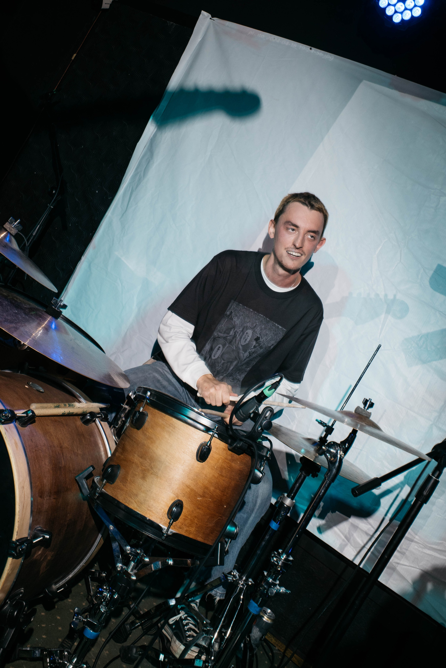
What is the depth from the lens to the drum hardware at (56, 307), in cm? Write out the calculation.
Edges: (61, 300), (51, 316)
Physical size across the view ≈ 4.5 cm
Apparent size = √((61 - 51)² + (316 - 300)²) = 19 px
Focal length ≈ 520 px
Depth = focal length × physical size / apparent size = 520 × 4.5 / 19 = 123.2 cm
